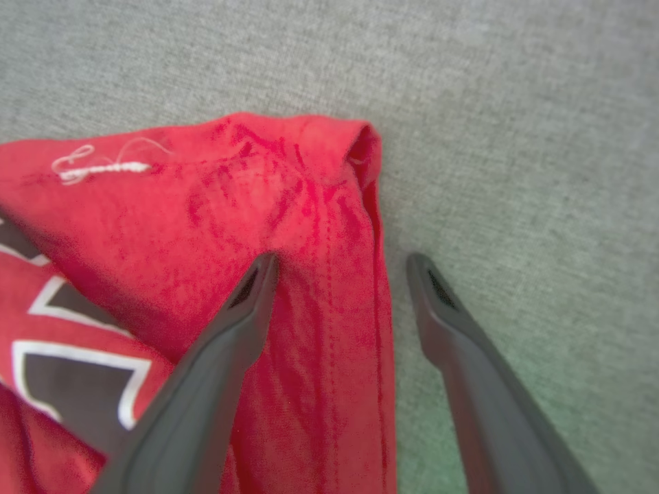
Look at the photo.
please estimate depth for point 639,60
9 cm

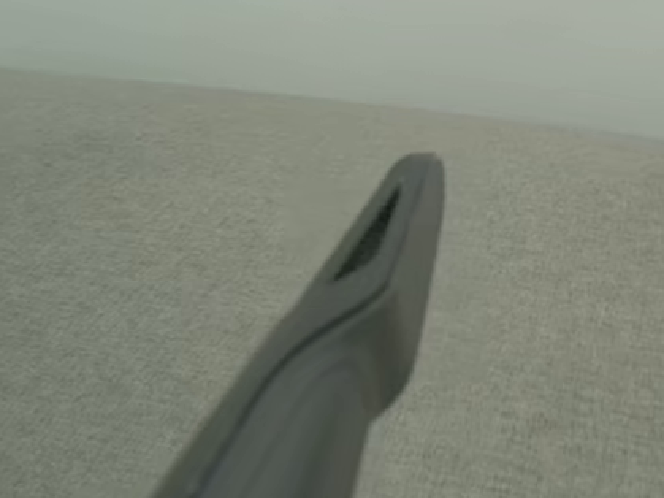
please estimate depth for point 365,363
9 cm

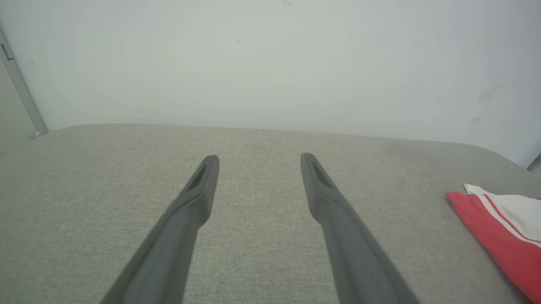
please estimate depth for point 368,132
68 cm

